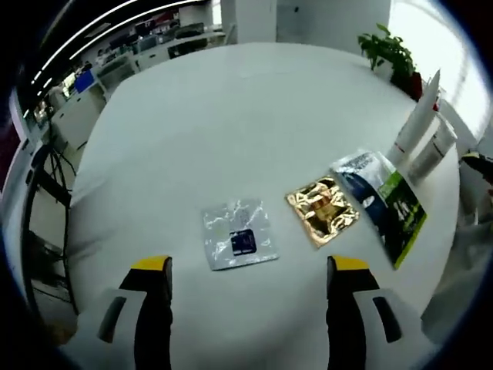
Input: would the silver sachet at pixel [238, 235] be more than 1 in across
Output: Yes.
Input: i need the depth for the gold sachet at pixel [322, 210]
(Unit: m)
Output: 0.159 m.
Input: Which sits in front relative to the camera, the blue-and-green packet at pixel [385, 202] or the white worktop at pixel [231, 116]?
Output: The blue-and-green packet.
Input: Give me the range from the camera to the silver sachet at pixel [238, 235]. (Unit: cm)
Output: 14.8 cm.
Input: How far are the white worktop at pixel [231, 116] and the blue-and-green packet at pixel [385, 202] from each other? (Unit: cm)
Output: 26.1 cm.
